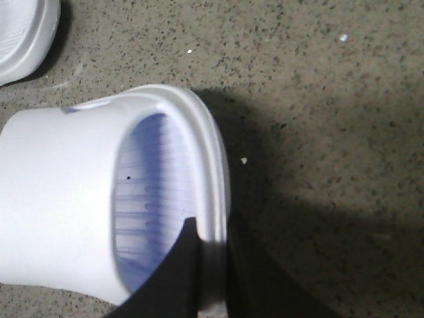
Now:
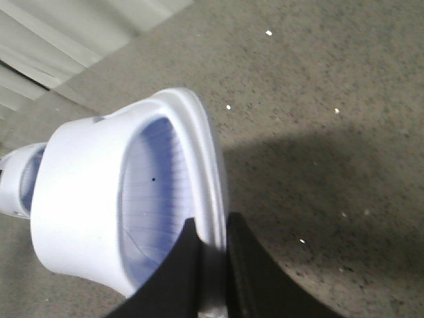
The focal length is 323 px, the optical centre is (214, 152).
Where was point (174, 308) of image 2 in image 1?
on the gripper
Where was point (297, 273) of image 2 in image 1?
hidden
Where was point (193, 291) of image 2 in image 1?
on the gripper
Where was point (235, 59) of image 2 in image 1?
out of view
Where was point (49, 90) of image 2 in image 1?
out of view
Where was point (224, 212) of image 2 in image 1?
moved
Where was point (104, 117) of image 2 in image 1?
moved
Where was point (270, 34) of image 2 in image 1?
out of view
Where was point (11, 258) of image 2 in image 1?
out of view
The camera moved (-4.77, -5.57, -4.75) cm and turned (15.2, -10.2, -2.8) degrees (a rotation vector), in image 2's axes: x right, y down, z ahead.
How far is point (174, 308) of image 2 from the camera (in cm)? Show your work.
Match in image 1: it moves with the camera, so can't triangulate
Estimated depth ≈ 6.3 cm
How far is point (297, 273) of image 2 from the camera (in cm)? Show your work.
Match in image 1: hidden, so can't triangulate
Estimated depth ≈ 23.9 cm
